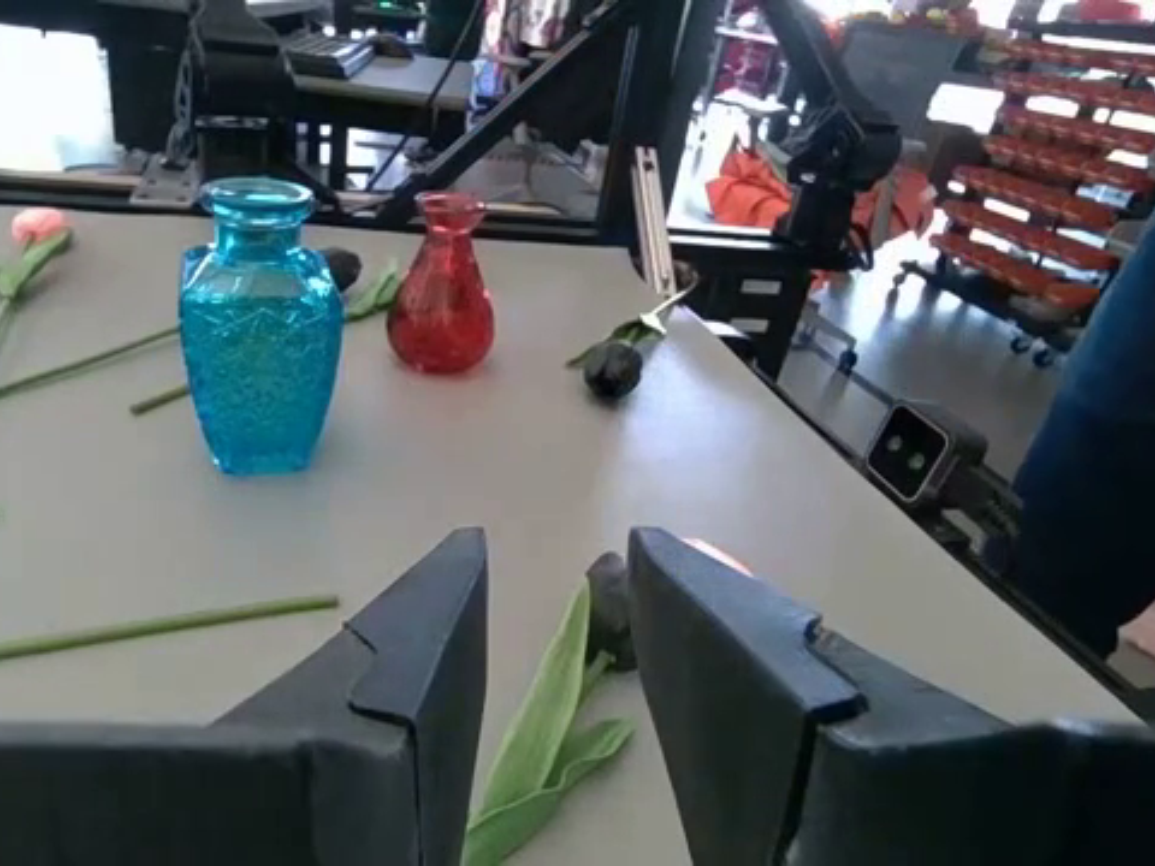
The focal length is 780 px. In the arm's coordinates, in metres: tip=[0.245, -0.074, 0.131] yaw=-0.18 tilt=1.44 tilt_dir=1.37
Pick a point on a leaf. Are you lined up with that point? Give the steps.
Leaf: pixel (542, 720)
Going straight down, the gripper lands: below the image
Error right in the image ≈ 0.023 m
Error up in the image ≈ 0.088 m
Image right, in the arm's axes = (cos(yaw), sin(yaw)) = (cos(-0.18), sin(-0.18)) = (0.984, -0.179)
Image up, in the arm's axes = (-sin(yaw), cos(yaw)) = (0.179, 0.984)
Move = error right × image right + error up × image up = 0.023 × (0.984, -0.179) + 0.088 × (0.179, 0.984) = (0.038, 0.082) m
Target = tip + move = (0.245, -0.074) + (0.038, 0.082) = (0.283, 0.008) m
Distance to move = √(0.038² + 0.082²) = 0.090 m
Lined up (within 0.02 m)? 0.090 ≥ 0.02, so no
